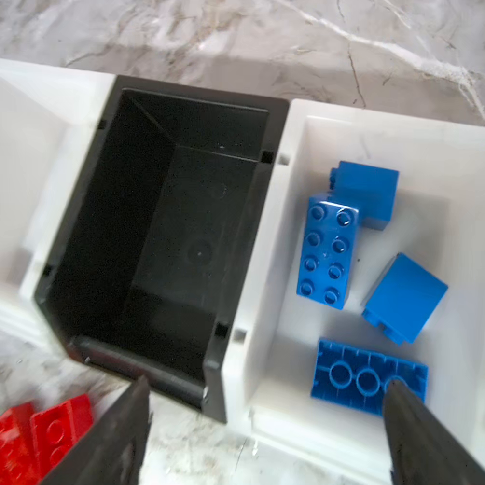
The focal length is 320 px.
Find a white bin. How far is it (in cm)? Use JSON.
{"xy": [455, 225], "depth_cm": 20.6}
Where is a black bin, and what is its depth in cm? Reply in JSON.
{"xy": [144, 273], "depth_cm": 25.9}
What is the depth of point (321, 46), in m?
0.280
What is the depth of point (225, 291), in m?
0.167
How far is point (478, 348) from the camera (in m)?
0.144
